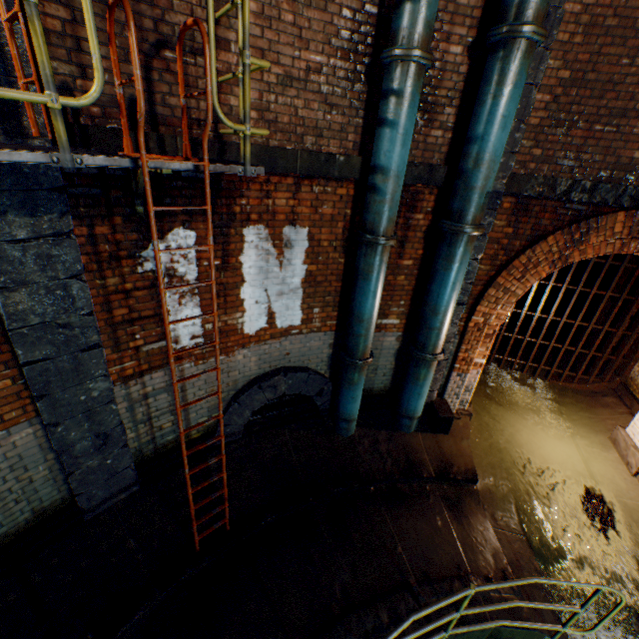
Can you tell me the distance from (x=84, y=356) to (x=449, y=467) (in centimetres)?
586

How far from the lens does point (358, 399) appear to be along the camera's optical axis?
5691mm

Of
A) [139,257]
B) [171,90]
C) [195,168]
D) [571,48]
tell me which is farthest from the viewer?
[571,48]

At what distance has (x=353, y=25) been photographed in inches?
143

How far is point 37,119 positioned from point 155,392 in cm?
316

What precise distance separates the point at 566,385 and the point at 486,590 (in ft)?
21.4

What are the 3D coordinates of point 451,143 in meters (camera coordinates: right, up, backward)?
(1.87, 2.49, -4.52)

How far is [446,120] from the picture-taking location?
4387 millimetres

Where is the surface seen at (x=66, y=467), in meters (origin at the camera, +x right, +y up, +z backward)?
(-2.89, -1.70, -3.65)

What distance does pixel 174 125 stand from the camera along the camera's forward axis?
128 inches

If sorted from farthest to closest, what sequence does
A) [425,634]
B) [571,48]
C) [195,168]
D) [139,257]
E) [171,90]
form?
[571,48] > [425,634] > [139,257] > [171,90] > [195,168]

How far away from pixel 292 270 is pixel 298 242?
0.42m

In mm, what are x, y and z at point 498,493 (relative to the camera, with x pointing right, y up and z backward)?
(3142, -3055, -5602)

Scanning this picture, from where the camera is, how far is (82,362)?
337 cm

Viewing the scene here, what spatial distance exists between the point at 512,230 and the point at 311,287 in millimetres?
3365

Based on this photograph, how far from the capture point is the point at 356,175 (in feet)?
14.2

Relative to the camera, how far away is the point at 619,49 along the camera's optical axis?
4059mm

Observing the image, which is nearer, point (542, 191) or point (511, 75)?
point (511, 75)

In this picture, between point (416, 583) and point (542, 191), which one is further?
point (542, 191)

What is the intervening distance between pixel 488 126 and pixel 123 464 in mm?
6359

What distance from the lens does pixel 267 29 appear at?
3330 millimetres

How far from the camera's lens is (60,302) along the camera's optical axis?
3.03 meters

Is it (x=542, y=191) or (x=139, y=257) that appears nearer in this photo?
(x=139, y=257)
